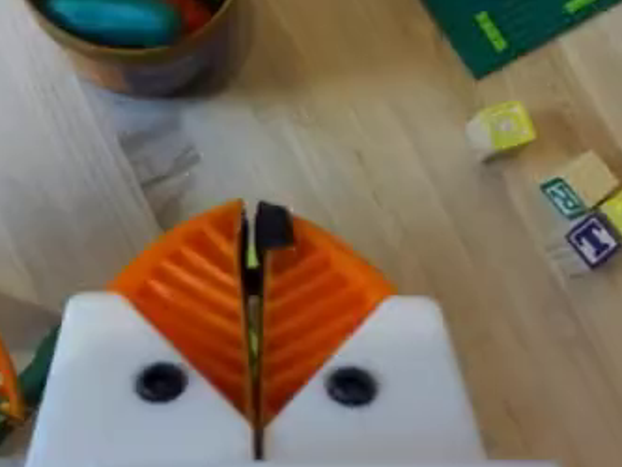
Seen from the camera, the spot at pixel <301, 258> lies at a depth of 7 inches.
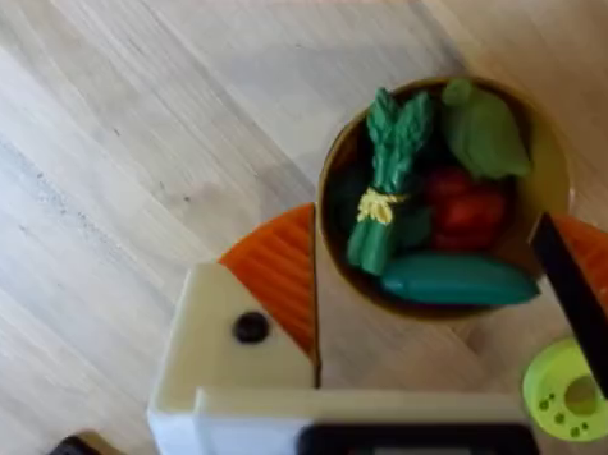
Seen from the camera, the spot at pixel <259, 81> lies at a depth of 14 inches.
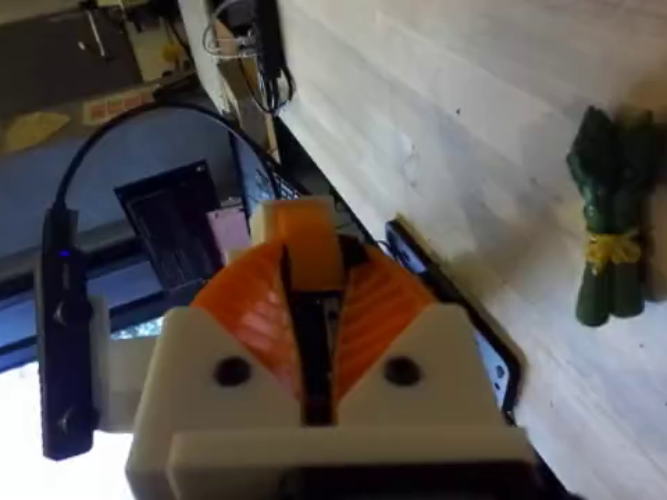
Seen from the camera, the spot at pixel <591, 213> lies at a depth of 10 inches.
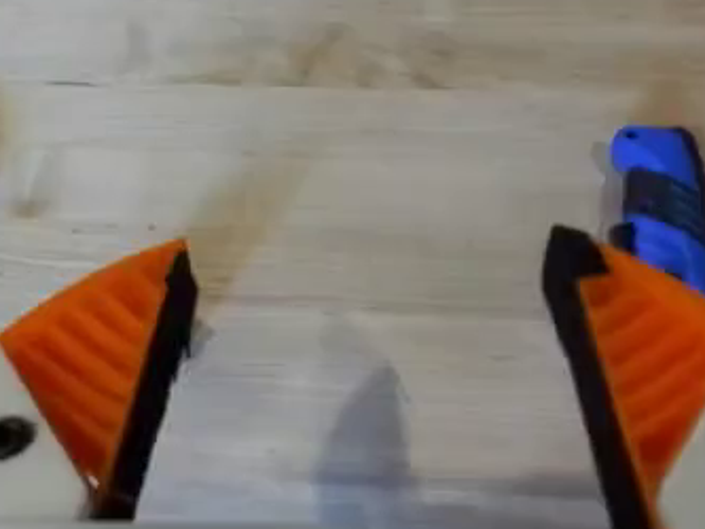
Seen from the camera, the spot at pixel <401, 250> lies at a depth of 18 inches.
